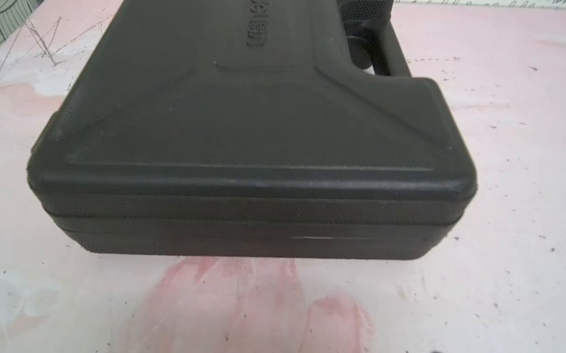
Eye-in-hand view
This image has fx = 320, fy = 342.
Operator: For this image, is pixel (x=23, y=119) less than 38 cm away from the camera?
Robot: Yes.
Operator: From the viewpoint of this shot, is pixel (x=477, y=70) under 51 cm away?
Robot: Yes.
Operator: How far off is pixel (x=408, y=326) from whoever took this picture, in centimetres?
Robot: Depth: 15 cm.
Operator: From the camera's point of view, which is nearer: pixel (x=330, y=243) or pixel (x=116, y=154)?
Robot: The nearer one is pixel (x=116, y=154).
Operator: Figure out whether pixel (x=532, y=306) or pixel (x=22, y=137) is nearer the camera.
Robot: Pixel (x=532, y=306) is closest.
